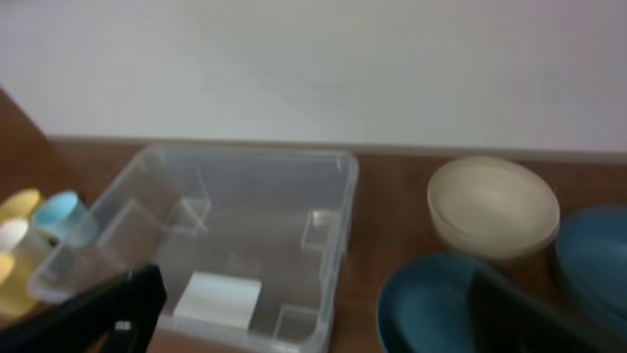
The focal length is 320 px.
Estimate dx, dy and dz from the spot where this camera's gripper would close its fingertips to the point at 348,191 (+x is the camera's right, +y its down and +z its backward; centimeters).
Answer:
(4.9, -1.3, -32.0)

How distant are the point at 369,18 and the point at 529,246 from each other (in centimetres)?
39.1

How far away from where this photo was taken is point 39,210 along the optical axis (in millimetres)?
572

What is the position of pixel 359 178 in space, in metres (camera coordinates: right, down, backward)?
(0.092, 0.007, -0.608)

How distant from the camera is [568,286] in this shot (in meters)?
0.381

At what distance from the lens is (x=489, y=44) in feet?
1.562

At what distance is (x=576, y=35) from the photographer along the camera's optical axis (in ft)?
1.450

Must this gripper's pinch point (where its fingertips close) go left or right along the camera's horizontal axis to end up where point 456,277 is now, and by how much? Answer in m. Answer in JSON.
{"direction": "right", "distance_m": 0.189}

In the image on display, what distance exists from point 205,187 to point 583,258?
59.4 centimetres

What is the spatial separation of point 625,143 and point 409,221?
1.273 ft

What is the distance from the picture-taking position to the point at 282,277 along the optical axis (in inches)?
19.06

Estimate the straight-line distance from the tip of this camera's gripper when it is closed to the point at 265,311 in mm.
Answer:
397

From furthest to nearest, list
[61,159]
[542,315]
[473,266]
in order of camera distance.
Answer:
[61,159] → [473,266] → [542,315]

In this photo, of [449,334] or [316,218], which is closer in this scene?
[449,334]

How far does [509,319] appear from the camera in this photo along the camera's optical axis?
68 mm

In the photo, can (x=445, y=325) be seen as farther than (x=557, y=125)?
No

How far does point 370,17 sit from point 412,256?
371mm

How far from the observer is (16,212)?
0.606 meters

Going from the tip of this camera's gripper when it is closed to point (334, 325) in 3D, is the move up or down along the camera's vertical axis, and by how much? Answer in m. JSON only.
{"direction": "down", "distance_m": 0.166}

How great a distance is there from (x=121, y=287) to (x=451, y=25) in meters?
0.530

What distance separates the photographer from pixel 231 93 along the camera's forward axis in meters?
0.659

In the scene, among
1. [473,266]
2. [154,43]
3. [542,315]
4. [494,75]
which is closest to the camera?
[542,315]

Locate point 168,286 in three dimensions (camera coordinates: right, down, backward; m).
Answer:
(-0.228, 0.179, -0.508)

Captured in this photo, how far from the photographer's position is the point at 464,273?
40.2cm

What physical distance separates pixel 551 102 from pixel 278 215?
49.0cm

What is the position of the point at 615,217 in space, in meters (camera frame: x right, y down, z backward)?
(0.395, 0.054, -0.408)

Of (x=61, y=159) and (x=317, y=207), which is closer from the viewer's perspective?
(x=317, y=207)
